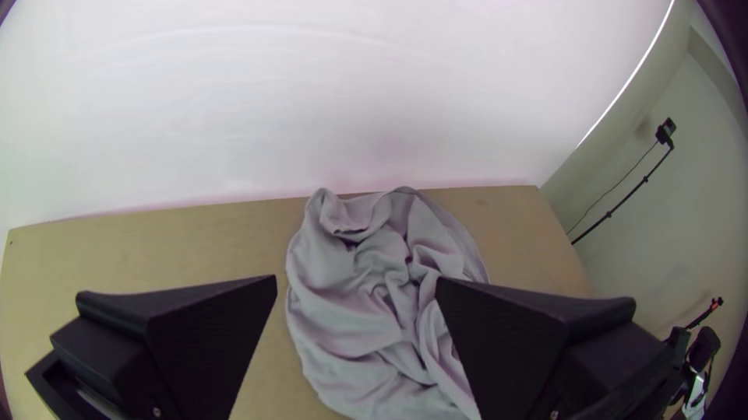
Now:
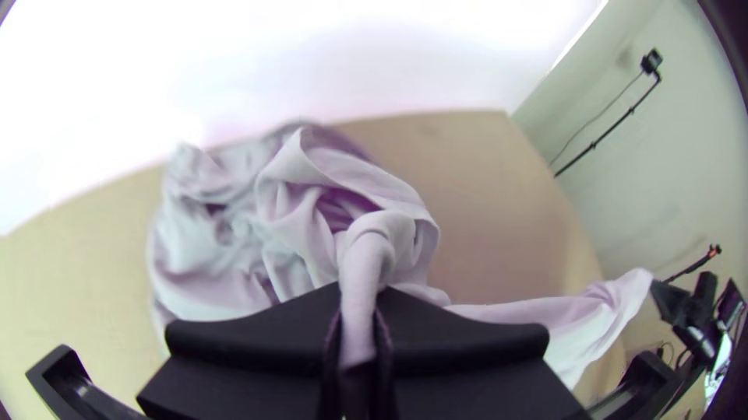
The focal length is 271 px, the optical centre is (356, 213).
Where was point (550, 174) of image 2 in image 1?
[569, 242]
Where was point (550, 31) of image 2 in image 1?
[579, 116]
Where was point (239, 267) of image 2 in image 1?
[364, 288]
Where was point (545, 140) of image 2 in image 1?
[565, 209]
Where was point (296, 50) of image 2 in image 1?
[407, 130]
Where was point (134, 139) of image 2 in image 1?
[264, 169]
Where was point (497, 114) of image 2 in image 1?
[530, 187]
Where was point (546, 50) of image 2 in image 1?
[574, 132]
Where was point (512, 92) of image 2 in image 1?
[543, 169]
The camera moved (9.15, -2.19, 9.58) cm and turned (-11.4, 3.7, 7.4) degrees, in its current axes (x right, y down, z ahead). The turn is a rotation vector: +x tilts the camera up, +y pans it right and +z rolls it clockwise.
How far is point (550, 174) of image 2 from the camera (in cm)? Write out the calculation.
Same point in image 1: (569, 242)
Lens distortion: too large to triangulate
Depth ≈ 49.0 cm
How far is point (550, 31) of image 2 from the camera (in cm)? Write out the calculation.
Same point in image 1: (579, 116)
Lens distortion: too large to triangulate
Depth ≈ 38.3 cm
